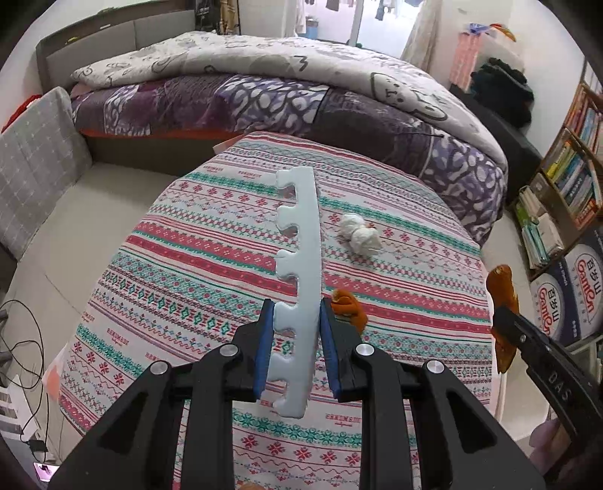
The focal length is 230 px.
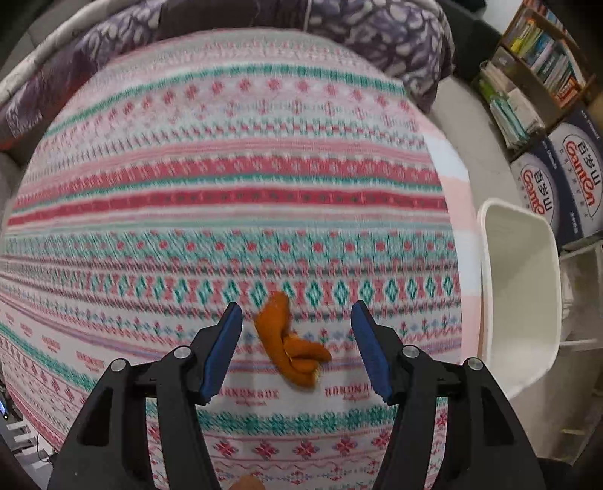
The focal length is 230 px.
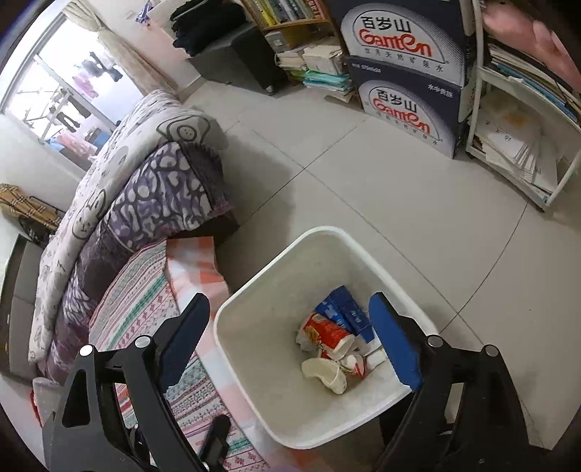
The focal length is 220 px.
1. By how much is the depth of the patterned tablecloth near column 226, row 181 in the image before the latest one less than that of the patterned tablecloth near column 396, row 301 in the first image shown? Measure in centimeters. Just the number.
11.7
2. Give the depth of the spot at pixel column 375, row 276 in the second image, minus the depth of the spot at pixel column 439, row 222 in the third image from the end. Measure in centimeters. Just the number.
-22.4
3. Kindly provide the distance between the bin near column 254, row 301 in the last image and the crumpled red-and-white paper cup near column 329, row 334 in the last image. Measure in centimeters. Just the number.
17.2
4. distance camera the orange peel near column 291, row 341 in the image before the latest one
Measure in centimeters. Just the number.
13.6
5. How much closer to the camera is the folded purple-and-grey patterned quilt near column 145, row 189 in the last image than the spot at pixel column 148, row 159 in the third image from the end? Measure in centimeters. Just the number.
26.6
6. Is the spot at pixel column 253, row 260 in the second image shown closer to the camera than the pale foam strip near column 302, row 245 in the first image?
no
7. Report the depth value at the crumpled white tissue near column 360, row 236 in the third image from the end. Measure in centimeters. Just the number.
29.0
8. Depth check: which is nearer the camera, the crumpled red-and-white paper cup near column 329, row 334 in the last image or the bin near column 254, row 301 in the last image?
bin
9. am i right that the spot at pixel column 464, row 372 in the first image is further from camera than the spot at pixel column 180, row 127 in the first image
no
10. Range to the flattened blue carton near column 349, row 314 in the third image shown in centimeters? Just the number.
41.7
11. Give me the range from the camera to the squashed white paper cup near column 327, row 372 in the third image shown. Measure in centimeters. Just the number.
34.4
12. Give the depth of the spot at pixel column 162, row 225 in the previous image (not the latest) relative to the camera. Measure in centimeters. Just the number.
15.2
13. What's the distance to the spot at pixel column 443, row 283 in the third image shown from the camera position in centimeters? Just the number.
40.6
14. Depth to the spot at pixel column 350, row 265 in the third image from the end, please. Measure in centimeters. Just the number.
30.5
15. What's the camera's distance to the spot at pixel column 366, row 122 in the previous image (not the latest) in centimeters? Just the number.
18.6
